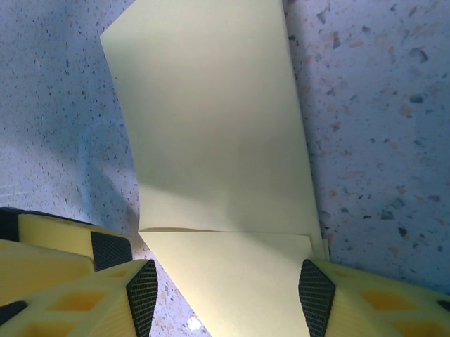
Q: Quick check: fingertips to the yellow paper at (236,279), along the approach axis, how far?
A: ~0.014 meters.
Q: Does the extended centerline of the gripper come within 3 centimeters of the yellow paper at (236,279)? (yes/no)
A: Yes.
